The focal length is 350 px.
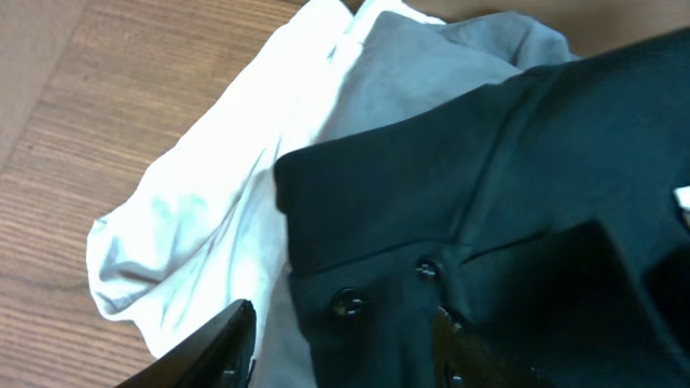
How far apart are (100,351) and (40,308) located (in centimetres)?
5.4

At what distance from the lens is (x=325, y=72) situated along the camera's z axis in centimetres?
23.8

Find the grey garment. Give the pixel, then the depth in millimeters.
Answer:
(419, 74), 197 millimeters

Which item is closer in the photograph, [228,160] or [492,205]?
[492,205]

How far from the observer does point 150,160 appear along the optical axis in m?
0.256

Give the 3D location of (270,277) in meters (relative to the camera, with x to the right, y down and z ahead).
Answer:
(-0.043, 0.047, 0.197)

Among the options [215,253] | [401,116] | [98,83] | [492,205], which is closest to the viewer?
[492,205]

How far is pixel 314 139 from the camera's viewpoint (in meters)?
0.220

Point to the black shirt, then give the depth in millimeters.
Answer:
(507, 205), 152 millimeters

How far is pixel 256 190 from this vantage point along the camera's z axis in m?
0.221

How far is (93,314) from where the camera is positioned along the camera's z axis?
0.241m

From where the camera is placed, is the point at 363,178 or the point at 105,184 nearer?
the point at 363,178

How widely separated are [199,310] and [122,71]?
0.199 metres

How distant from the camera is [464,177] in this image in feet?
0.510

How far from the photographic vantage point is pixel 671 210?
0.140 meters

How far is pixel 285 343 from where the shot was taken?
181 mm

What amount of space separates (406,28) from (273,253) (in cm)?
15.7

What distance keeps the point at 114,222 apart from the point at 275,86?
137 millimetres

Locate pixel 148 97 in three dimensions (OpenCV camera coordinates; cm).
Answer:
(-15.1, -7.4, 26.6)
